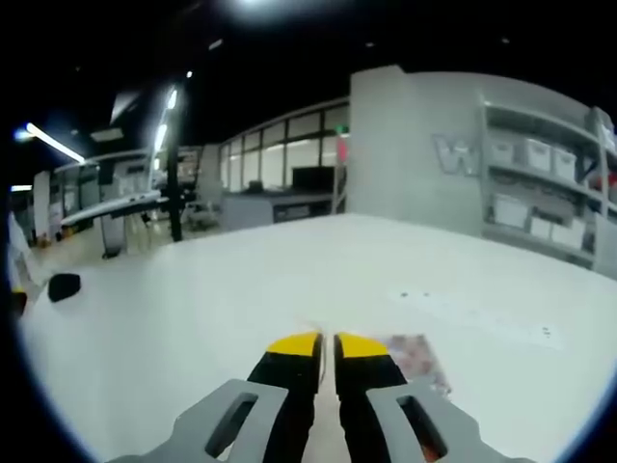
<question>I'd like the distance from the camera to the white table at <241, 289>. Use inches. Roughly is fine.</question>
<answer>11</answer>
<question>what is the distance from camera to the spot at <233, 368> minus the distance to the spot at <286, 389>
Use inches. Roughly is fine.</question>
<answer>3</answer>
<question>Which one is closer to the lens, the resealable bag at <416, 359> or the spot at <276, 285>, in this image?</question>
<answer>resealable bag at <416, 359></answer>
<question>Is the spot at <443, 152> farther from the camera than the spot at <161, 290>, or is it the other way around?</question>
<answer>spot at <443, 152></answer>
